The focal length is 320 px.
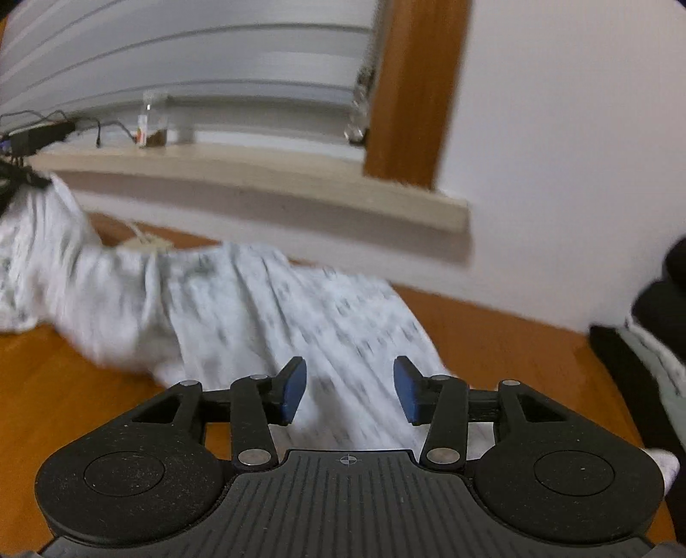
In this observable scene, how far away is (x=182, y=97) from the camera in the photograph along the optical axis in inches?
14.62

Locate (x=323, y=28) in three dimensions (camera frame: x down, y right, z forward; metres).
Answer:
(-0.327, -0.036, 0.313)

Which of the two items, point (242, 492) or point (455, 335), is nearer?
point (242, 492)

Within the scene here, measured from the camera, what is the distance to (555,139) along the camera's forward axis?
26.1 cm

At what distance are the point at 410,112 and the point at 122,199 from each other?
43.7 cm

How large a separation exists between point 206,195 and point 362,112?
0.719 feet

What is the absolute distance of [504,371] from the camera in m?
0.262

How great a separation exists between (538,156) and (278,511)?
1.162 ft

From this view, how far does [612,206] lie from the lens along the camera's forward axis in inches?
10.74

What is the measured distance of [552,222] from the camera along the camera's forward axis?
0.302 metres

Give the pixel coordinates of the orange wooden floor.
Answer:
(64,378)

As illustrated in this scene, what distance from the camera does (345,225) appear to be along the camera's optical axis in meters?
0.358

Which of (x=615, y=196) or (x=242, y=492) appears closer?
(x=242, y=492)

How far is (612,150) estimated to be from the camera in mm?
245

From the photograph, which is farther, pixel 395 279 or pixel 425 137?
pixel 395 279

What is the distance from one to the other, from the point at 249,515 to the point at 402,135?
316 mm

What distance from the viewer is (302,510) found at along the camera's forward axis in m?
0.041

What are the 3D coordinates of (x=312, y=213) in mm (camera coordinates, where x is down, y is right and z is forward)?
(-80, -44, 359)
